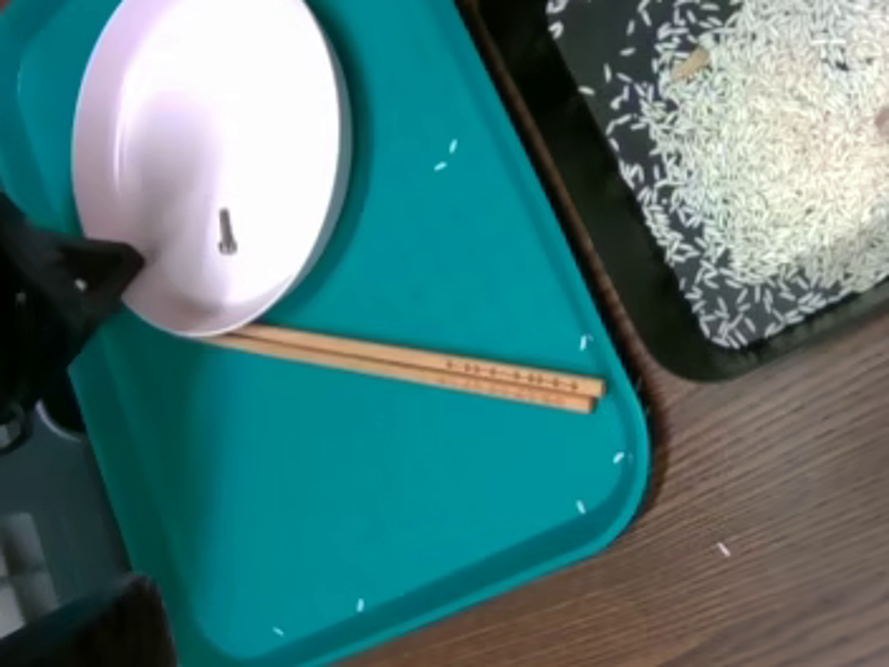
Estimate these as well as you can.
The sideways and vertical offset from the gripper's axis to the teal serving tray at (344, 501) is 10.4 cm left and 17.0 cm down.
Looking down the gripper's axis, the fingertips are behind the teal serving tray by 24.8 cm.
